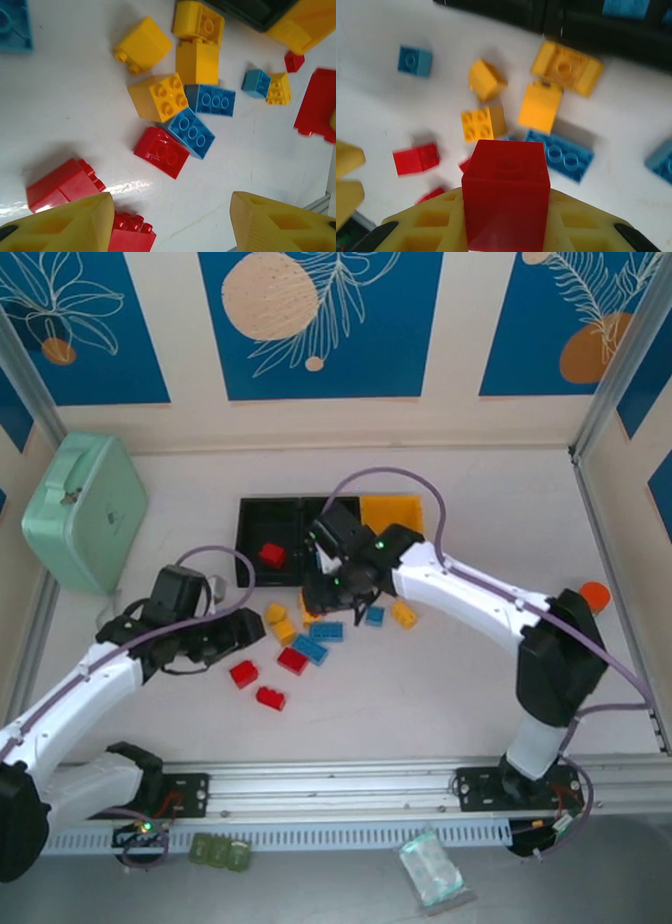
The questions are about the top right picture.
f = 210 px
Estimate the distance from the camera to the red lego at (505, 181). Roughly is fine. about 7 cm
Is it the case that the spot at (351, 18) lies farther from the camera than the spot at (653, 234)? yes
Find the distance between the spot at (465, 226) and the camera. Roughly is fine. about 6 cm
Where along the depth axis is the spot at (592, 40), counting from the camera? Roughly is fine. about 16 cm
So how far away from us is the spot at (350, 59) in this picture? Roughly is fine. about 30 cm
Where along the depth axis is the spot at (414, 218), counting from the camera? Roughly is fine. about 7 cm
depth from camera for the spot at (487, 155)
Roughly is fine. about 9 cm
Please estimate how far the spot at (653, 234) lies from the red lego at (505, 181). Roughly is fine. about 20 cm
